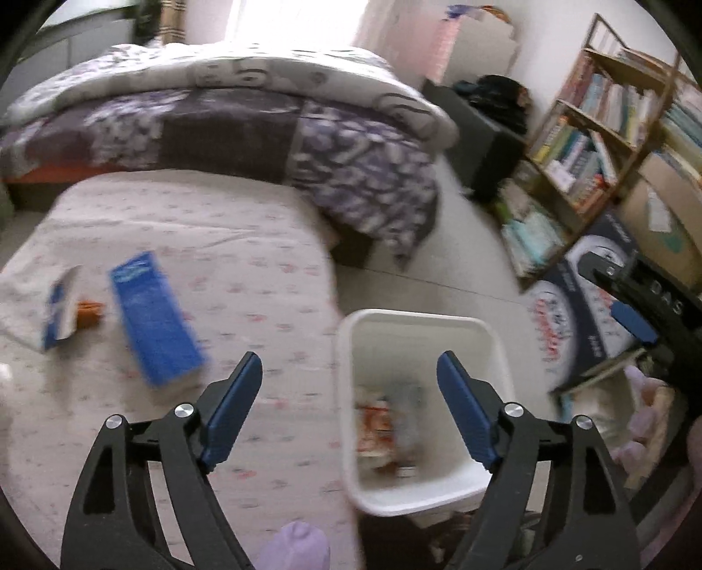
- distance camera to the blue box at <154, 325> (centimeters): 18
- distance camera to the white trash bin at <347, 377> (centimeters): 24
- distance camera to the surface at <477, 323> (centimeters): 33
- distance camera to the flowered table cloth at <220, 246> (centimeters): 28
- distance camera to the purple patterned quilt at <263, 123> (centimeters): 36
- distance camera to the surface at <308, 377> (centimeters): 23
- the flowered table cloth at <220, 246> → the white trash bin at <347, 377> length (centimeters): 20
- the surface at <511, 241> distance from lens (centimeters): 85
